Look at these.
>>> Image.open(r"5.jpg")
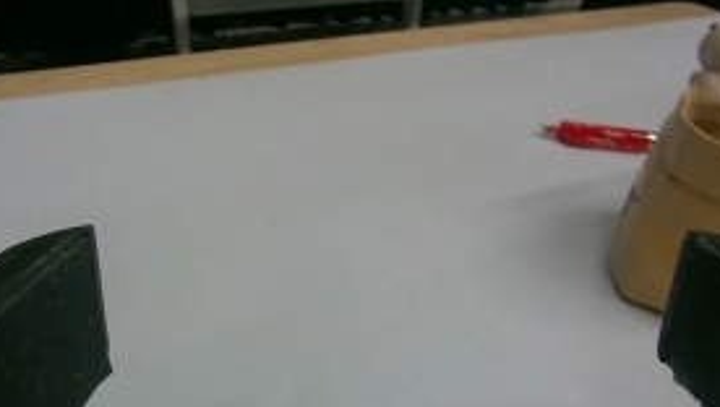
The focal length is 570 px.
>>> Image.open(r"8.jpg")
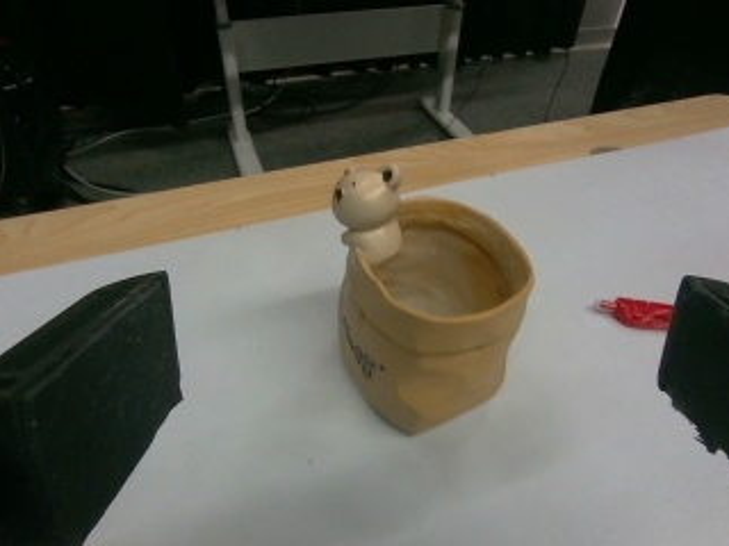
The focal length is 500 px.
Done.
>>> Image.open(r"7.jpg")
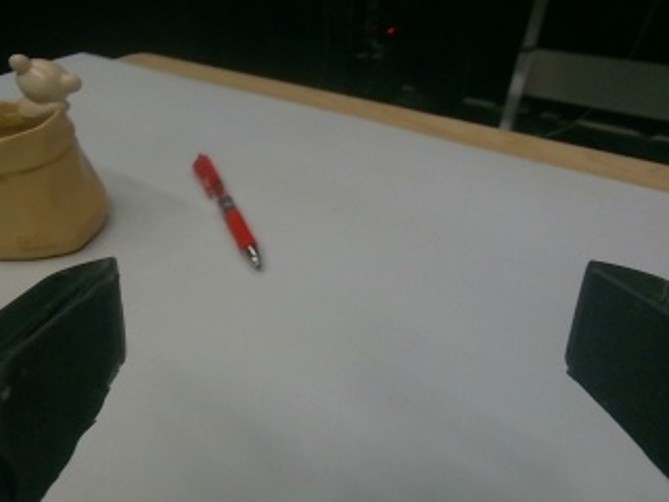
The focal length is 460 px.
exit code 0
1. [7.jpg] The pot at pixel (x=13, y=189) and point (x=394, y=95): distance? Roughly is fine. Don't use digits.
Eighty-two inches.
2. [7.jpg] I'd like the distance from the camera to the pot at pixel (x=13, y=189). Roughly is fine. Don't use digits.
Nine inches.
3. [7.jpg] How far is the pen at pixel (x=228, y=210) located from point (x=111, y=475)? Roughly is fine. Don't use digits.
Seven inches.
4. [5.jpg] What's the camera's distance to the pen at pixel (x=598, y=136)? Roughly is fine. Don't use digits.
Fourteen inches.
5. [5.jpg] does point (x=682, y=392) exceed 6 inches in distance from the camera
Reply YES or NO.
YES.
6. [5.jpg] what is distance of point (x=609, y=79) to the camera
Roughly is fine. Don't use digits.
Seventeen inches.
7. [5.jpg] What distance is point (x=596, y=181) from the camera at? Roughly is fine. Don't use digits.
Thirteen inches.
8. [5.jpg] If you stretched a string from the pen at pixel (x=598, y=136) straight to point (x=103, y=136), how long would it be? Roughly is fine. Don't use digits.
Twelve inches.
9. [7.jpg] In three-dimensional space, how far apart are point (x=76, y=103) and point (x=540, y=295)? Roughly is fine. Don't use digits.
Nineteen inches.
